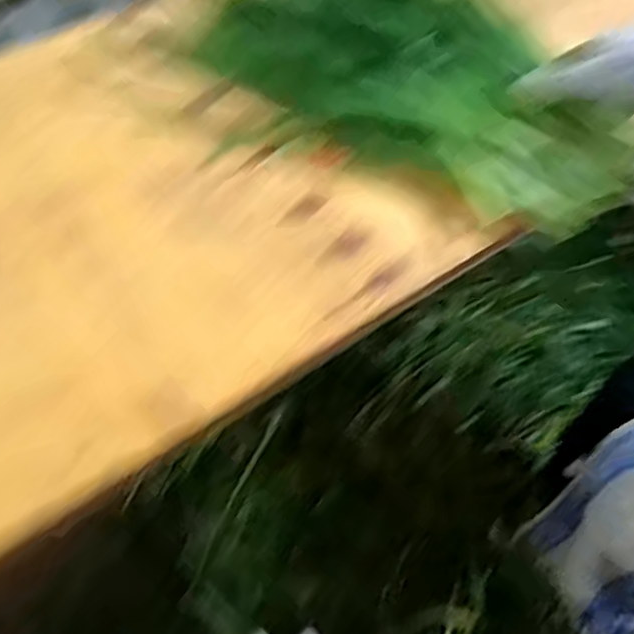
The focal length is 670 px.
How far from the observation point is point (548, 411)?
103.2cm

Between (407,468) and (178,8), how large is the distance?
0.644 m

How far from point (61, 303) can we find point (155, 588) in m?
0.671

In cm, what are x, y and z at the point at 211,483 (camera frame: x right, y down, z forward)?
(-16.2, 25.3, 107.3)

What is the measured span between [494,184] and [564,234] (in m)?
0.063

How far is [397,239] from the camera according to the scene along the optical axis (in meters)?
0.504

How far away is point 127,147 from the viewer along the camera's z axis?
57.7 cm

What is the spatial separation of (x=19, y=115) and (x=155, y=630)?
0.739 metres

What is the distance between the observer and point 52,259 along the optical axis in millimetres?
508

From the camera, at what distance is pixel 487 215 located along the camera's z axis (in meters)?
0.489

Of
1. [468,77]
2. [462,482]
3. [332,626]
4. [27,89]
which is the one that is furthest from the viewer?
[462,482]

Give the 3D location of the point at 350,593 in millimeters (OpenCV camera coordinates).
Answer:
(42, 331, 851)

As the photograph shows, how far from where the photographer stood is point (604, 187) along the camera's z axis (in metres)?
0.492

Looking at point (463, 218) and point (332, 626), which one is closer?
point (463, 218)

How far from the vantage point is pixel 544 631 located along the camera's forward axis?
0.875 m

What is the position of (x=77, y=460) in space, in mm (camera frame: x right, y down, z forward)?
(-145, 85, 422)

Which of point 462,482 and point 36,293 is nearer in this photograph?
point 36,293

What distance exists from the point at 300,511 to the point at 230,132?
0.539 meters

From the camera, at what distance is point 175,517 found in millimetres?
1047

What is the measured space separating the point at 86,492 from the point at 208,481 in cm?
67.7

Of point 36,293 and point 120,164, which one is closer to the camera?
point 36,293

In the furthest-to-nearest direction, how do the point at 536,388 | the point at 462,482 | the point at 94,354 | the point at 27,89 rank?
the point at 536,388, the point at 462,482, the point at 27,89, the point at 94,354

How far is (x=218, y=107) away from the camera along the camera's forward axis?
0.588 m
